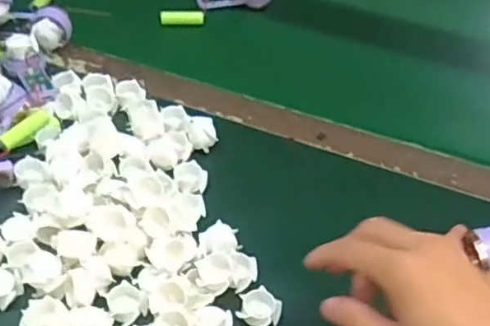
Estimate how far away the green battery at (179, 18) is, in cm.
67.9
